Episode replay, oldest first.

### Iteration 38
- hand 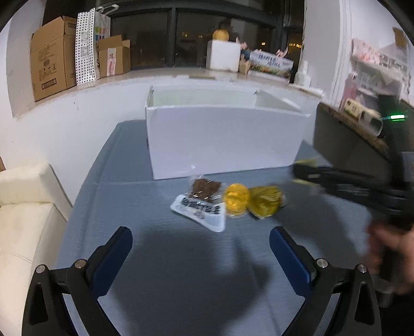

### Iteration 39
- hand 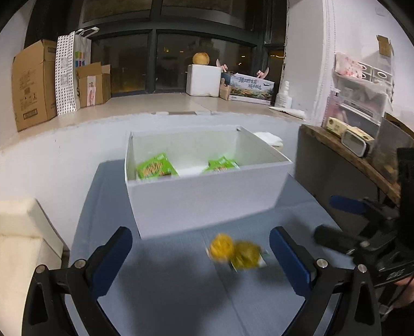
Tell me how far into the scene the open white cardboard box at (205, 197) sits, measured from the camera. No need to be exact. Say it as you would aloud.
twenty-four centimetres

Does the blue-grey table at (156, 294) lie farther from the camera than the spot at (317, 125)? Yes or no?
no

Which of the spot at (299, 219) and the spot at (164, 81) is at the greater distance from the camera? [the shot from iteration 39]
the spot at (164, 81)

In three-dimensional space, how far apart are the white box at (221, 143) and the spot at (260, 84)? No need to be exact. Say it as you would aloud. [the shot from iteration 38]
forty-three centimetres

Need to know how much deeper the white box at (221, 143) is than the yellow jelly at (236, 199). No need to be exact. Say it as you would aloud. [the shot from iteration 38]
three centimetres

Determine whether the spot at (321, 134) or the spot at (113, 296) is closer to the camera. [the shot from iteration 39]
the spot at (113, 296)

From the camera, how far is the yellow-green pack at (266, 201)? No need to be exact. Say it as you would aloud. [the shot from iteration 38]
twenty centimetres

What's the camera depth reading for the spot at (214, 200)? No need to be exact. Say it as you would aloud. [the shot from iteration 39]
twenty-five centimetres

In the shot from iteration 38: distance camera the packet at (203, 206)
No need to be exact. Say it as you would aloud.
twenty-two centimetres

